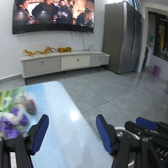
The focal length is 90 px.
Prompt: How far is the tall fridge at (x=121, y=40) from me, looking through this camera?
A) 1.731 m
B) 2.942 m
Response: A)

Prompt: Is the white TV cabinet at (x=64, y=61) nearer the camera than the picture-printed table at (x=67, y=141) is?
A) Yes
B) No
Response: B)

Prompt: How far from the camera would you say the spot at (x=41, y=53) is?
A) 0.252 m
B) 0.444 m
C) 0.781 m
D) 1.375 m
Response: D)

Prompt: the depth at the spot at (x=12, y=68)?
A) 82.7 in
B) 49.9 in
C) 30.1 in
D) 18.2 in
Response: B)

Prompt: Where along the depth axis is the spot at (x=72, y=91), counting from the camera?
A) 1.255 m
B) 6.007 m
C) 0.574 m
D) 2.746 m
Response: A)

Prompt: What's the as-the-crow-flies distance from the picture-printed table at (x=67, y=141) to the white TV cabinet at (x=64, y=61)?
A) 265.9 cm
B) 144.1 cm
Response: B)

